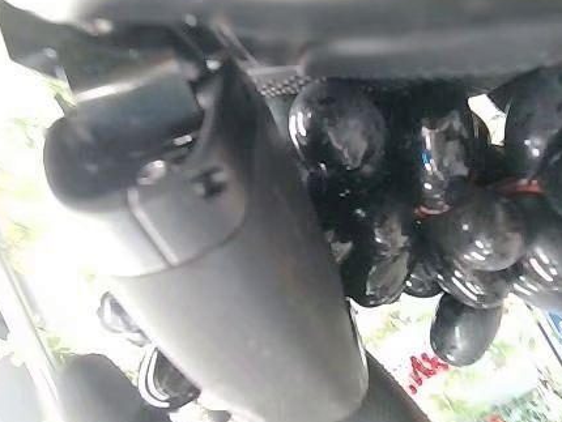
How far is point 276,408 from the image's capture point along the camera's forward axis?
0.098 metres

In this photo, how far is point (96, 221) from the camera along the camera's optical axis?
67mm

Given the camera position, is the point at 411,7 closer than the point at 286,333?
Yes

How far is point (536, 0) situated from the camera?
52 millimetres

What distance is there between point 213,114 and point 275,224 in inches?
0.85

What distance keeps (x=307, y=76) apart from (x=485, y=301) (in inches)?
2.80

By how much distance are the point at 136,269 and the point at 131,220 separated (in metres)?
0.011

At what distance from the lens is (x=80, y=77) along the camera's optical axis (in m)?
0.065

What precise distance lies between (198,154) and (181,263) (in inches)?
0.75

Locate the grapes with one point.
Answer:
[526,212]

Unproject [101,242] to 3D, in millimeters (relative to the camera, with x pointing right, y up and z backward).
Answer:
(-30, -5, -70)

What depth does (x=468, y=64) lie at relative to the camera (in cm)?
6.4

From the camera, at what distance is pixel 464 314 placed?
0.110 m

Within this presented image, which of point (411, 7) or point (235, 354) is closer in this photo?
point (411, 7)

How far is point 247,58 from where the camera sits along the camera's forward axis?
6.9 cm

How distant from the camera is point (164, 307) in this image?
7.6cm

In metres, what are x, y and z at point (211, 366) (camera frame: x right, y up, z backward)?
(-0.015, -0.033, -0.086)
